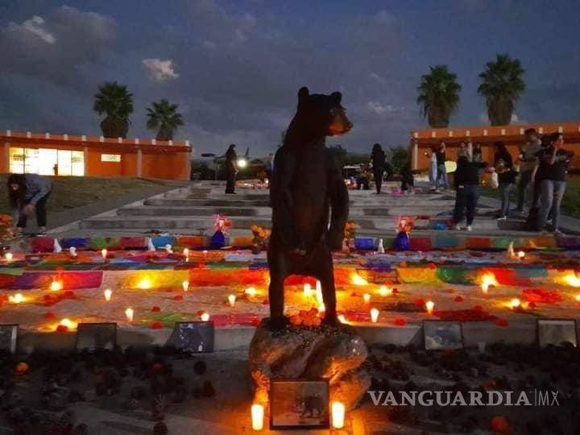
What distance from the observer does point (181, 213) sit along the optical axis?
14.1m

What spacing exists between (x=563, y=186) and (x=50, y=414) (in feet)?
33.9

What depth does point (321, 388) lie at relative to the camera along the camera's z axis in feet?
11.1

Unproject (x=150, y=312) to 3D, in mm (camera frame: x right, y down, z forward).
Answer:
(-1536, 1049, 5574)

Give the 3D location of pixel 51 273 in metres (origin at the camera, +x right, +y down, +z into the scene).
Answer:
(-3.23, 0.76, 6.88)

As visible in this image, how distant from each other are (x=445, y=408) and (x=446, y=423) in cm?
20

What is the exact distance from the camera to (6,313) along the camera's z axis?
18.2 feet

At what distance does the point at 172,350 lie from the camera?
14.5ft

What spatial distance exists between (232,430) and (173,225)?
9573 millimetres

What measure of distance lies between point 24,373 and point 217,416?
1.74 meters

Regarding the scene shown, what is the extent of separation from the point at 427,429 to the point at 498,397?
70 centimetres

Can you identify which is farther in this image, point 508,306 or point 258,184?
point 258,184

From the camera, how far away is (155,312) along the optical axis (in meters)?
5.59

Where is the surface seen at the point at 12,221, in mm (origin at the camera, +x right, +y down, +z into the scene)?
(-5286, 69, 9664)

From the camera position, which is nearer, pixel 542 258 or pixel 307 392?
pixel 307 392

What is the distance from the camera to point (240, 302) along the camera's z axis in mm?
6129

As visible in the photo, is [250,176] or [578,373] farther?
[250,176]

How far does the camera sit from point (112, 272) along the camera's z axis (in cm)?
719

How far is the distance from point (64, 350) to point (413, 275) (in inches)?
187

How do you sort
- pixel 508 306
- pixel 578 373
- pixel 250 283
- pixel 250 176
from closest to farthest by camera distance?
pixel 578 373
pixel 508 306
pixel 250 283
pixel 250 176

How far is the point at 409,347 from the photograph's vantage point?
458cm

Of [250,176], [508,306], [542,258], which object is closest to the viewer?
[508,306]

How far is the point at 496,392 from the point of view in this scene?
12.2 feet
